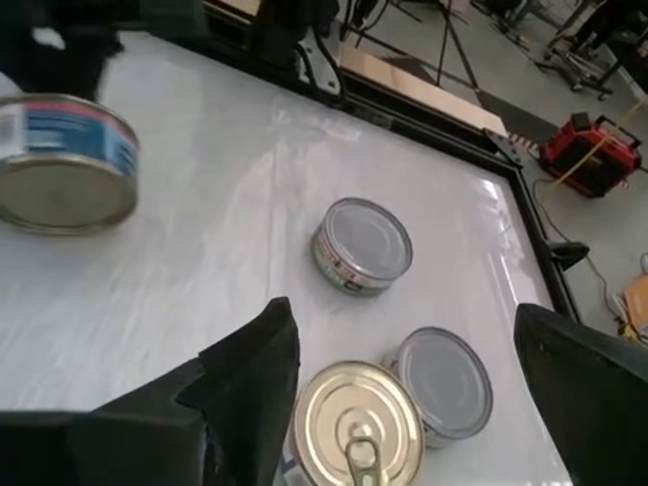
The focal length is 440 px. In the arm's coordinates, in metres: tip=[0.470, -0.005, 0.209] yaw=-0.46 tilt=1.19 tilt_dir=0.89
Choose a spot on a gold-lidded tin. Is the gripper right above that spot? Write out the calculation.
Gold-lidded tin: pixel (358, 429)
Where the gripper would land: below the picture
Gap right in the picture ~ 0.062 m
Gap up in the picture ~ 0.040 m
Picture right, in the arm's axes = (cos(yaw), sin(yaw)) = (cos(-0.46), sin(-0.46)) = (0.896, -0.444)
Picture up, in the arm's axes = (-sin(yaw), cos(yaw)) = (0.444, 0.896)
Move = gap right * picture right + gap up * picture up = 0.062 * (0.896, -0.444) + 0.040 * (0.444, 0.896) = (0.073, 0.008) m
Goal = tip + move = (0.470, -0.005) + (0.073, 0.008) = (0.543, 0.003) m
Length of the move = sqrt(0.073**2 + 0.008**2) = 0.073 m
Lined up (within 0.02 m)? 0.073 >= 0.02, so no
